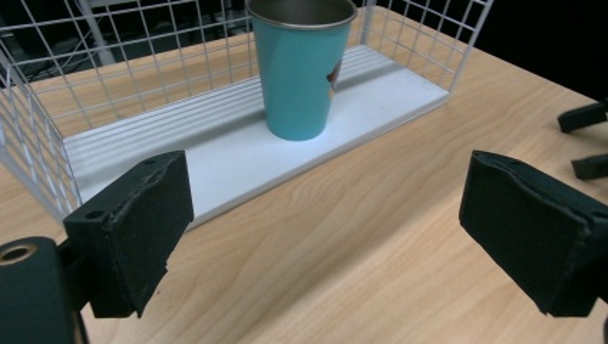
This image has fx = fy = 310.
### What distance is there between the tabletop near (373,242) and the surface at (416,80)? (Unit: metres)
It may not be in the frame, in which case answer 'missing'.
Approximately 0.27 meters.

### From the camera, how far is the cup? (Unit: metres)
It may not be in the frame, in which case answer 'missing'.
Approximately 0.25 meters.

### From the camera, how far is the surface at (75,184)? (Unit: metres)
Approximately 0.26 meters.

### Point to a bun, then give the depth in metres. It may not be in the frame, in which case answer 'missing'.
missing

